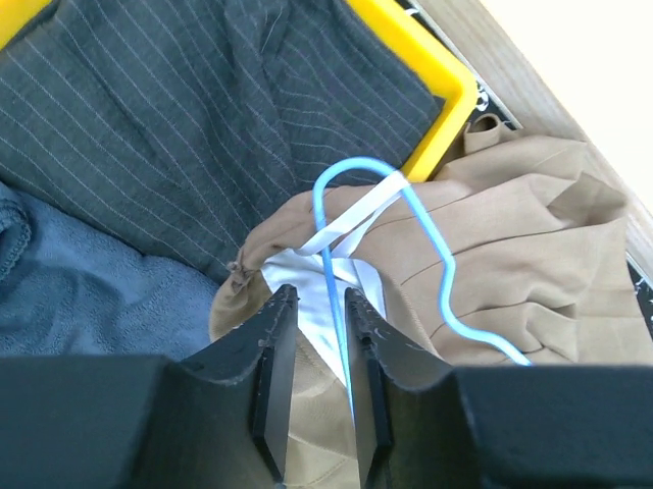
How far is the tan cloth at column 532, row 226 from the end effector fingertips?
19.8 cm
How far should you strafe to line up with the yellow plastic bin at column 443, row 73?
7.8 cm to the right
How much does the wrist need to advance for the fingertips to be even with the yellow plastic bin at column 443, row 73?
17.8 cm
